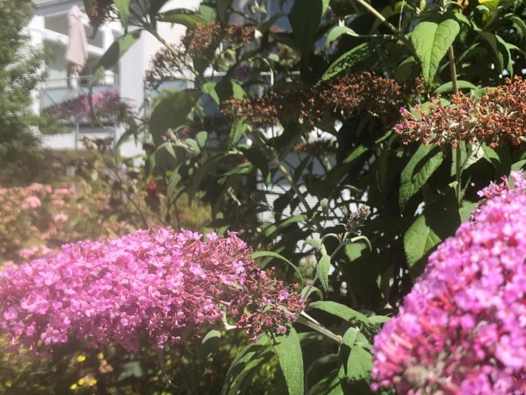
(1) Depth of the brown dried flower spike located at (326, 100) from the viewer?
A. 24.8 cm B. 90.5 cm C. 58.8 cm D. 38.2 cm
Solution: C. 58.8 cm
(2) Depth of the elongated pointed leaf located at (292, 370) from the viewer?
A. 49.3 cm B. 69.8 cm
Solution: A. 49.3 cm
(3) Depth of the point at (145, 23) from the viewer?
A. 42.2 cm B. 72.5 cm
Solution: B. 72.5 cm
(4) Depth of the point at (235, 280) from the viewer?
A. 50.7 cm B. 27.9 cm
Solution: A. 50.7 cm
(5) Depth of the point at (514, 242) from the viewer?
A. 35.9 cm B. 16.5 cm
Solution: A. 35.9 cm
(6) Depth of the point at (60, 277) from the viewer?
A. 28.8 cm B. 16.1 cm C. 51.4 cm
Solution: C. 51.4 cm
